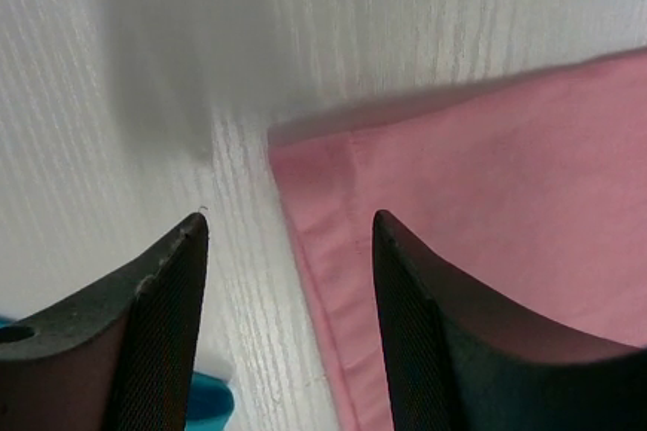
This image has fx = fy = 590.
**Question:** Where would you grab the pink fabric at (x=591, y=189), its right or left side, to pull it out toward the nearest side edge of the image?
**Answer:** right

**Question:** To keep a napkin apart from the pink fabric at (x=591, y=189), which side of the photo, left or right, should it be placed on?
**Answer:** left

